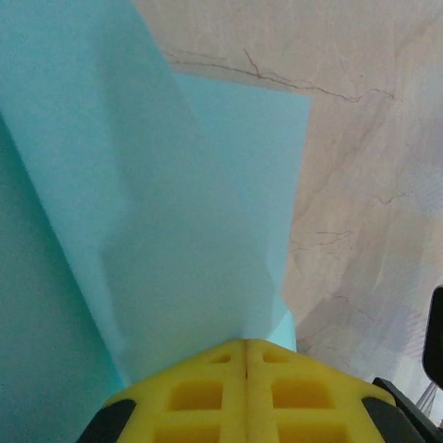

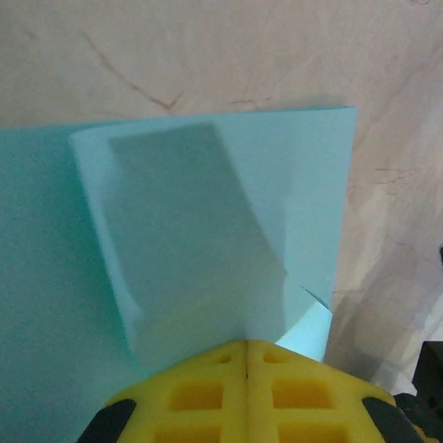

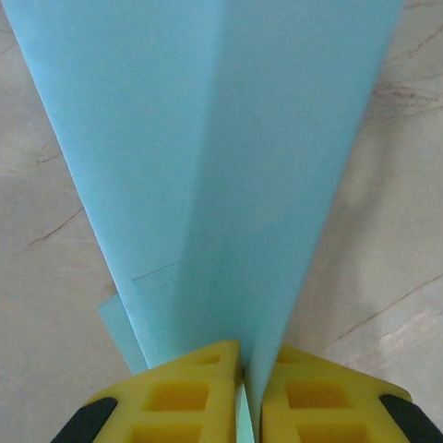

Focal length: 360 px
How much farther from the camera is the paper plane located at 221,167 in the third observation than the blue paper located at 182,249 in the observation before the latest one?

1.1 inches

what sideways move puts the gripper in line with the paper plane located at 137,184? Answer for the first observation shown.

Left: 0.8 inches

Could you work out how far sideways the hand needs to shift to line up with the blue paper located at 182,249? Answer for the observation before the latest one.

Left: 0.5 inches

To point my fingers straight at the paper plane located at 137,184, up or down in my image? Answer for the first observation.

Up

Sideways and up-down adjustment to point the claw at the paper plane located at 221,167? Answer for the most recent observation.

Left: 0.3 inches and up: 1.7 inches

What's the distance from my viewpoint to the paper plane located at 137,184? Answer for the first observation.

2.7 inches

